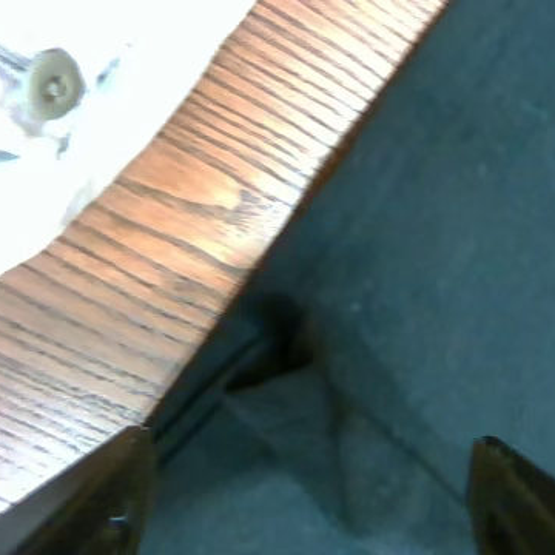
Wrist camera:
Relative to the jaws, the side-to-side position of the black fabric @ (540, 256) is 3.2 in to the right.
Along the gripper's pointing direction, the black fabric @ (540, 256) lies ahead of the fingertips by 3.6 in.
